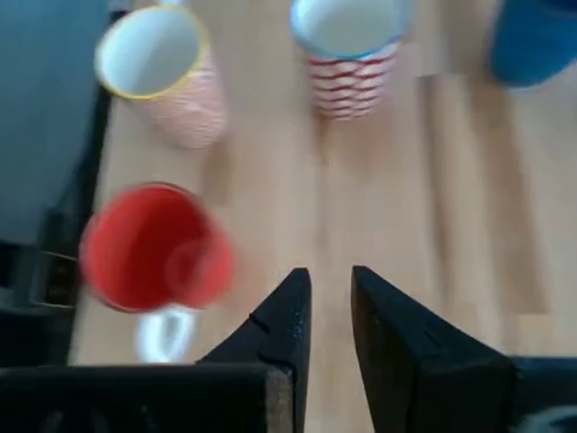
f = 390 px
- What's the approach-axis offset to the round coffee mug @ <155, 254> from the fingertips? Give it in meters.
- 0.194 meters
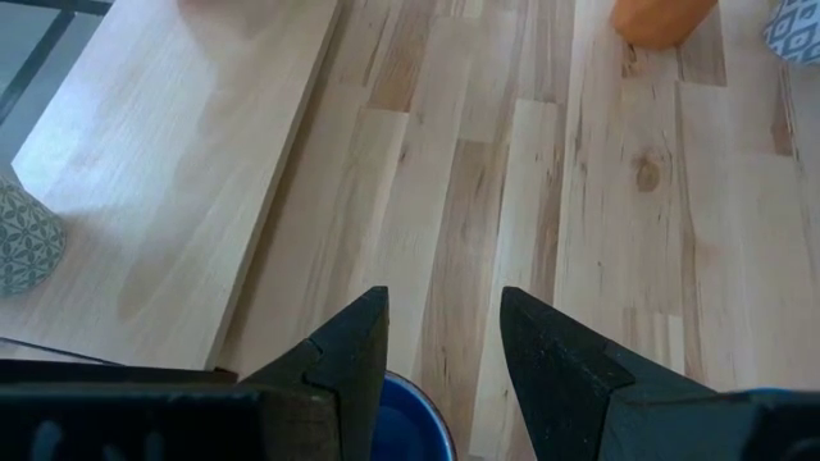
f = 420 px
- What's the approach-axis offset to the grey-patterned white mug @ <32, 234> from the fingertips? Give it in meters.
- 0.133 meters
